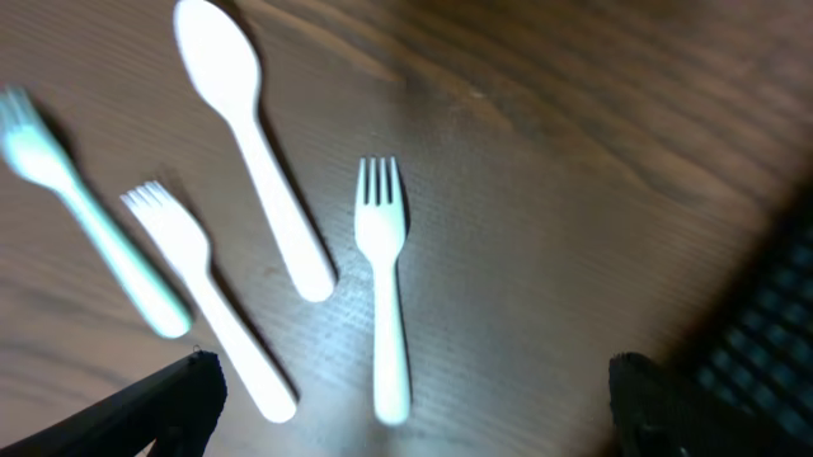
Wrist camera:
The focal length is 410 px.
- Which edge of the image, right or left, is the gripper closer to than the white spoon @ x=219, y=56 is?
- Right
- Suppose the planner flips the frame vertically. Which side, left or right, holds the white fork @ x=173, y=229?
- Left
